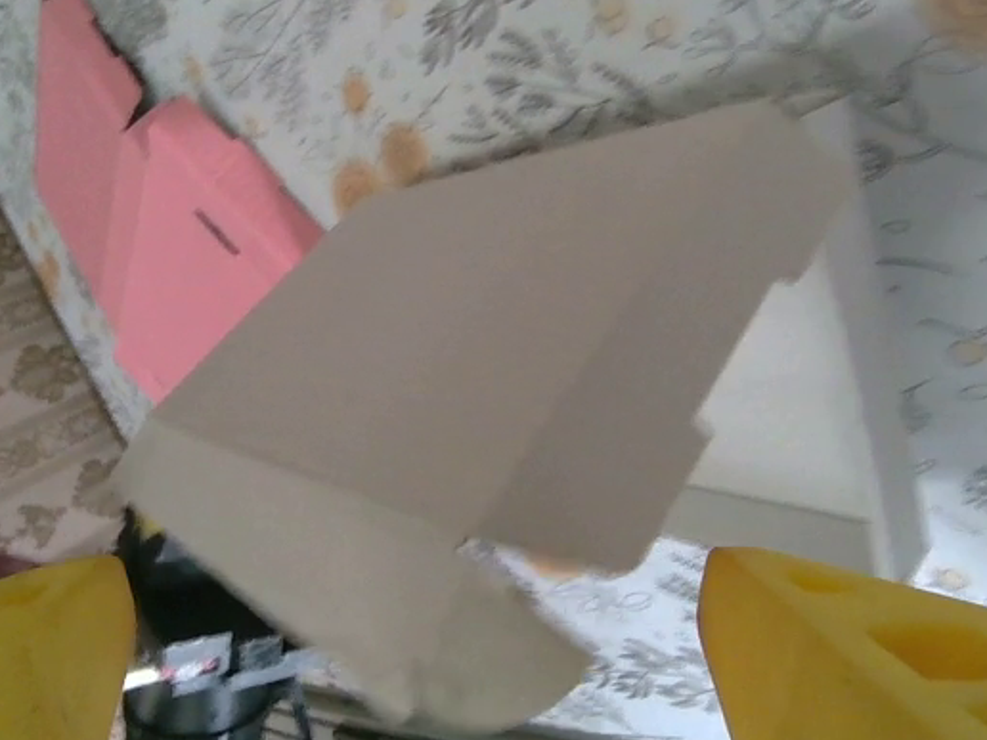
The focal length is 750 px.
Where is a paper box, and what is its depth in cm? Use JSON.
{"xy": [488, 360], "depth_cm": 16.4}
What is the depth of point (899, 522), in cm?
19.9
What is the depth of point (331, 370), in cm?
20.8
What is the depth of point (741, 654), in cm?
8.2
